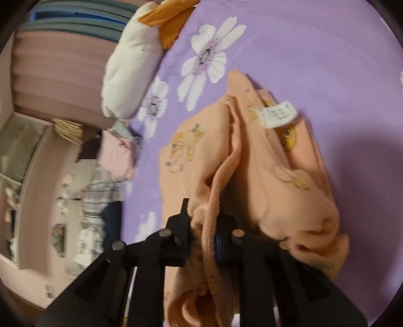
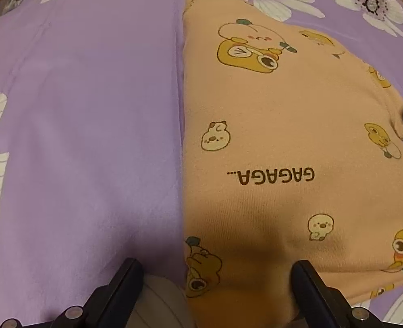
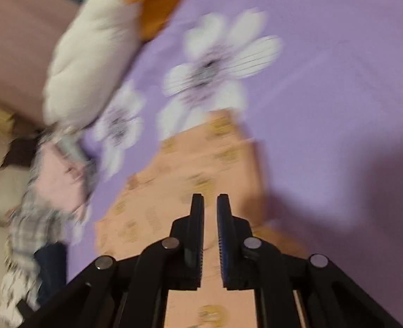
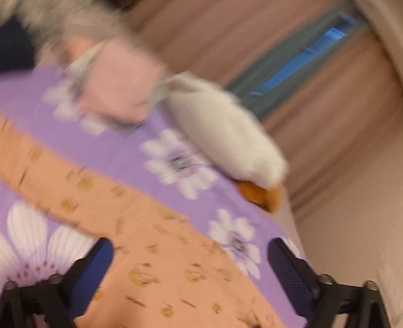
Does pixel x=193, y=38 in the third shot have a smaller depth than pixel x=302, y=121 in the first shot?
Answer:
no
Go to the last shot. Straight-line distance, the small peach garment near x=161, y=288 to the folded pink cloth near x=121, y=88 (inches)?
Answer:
roughly 18.8 inches
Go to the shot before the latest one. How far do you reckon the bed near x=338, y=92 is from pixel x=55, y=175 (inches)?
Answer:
roughly 29.1 inches
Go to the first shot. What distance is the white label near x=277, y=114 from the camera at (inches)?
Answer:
roughly 4.0 inches
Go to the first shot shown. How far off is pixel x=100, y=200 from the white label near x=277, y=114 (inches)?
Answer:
roughly 45.4 inches
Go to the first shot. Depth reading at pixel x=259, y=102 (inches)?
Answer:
roughly 4.5 inches
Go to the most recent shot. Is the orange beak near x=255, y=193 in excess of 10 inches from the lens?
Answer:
yes
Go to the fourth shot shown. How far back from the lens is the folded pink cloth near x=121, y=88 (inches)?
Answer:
roughly 17.9 inches
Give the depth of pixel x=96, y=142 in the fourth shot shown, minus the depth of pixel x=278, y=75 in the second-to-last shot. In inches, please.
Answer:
7.0 inches
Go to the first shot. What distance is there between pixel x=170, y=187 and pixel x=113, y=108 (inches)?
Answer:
roughly 22.3 inches
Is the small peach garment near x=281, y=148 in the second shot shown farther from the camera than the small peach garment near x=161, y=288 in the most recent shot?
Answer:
no
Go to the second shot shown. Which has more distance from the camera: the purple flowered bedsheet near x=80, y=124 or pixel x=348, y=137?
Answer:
the purple flowered bedsheet near x=80, y=124
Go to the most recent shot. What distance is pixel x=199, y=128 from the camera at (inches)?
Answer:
roughly 22.7 inches
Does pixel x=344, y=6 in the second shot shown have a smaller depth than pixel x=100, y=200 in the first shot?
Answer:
yes
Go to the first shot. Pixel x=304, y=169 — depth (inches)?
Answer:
roughly 3.4 inches
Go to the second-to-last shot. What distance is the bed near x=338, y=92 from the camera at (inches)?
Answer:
roughly 5.7 inches
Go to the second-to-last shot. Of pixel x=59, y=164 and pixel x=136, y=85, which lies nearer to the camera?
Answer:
pixel x=136, y=85
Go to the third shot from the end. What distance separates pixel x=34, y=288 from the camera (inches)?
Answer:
roughly 3.5 inches
